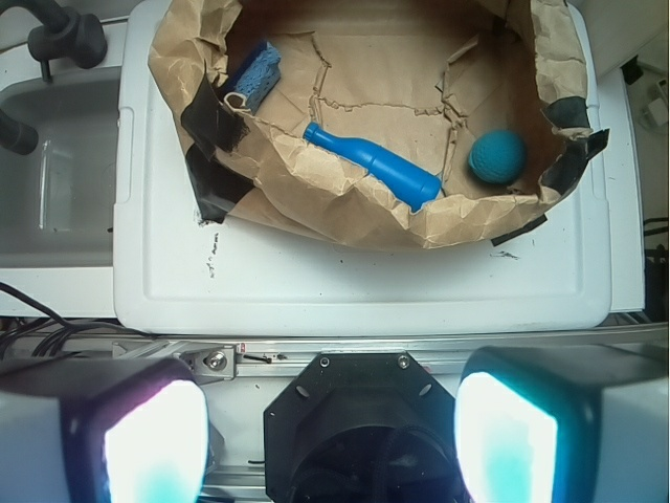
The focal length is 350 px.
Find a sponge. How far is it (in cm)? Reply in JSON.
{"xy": [253, 71], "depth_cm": 25.9}
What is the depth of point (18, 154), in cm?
29.2
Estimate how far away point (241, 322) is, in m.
0.271
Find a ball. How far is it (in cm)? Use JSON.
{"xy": [496, 156], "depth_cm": 25.1}
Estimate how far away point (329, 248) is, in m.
0.275
